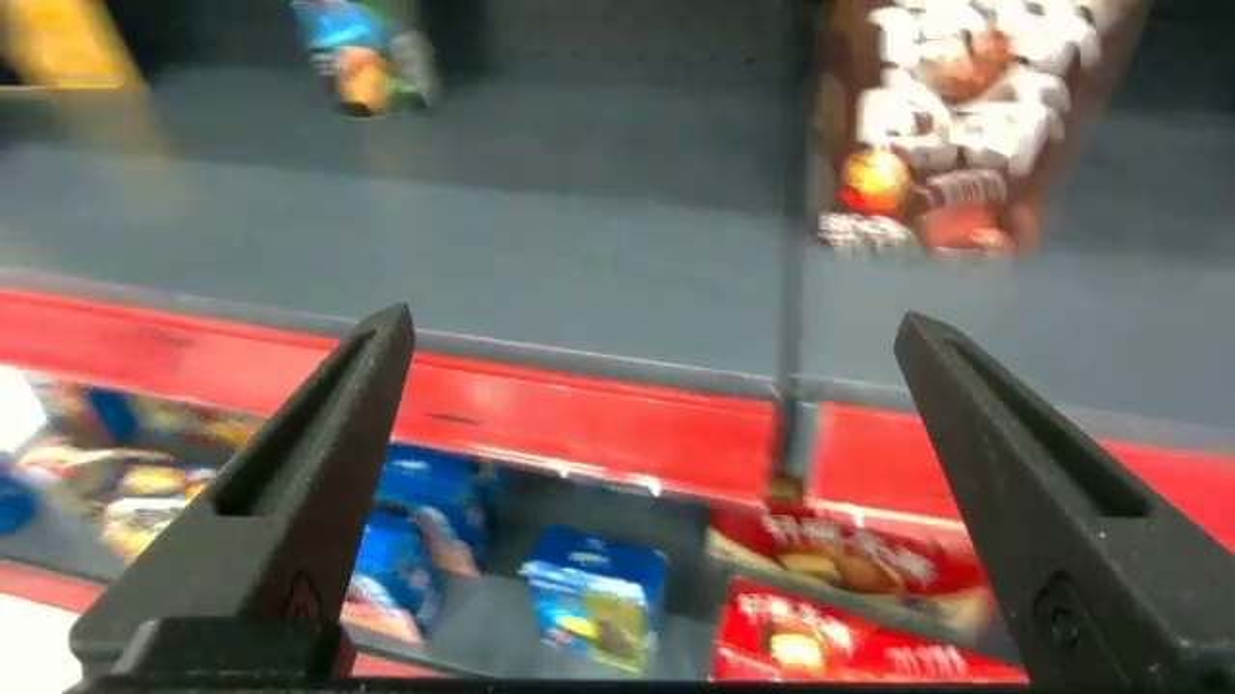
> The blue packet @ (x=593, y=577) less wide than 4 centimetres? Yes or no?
no
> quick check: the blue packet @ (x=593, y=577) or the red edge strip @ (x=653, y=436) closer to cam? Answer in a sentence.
Weighing the blue packet @ (x=593, y=577) against the red edge strip @ (x=653, y=436) for camera distance, the nearer is the red edge strip.
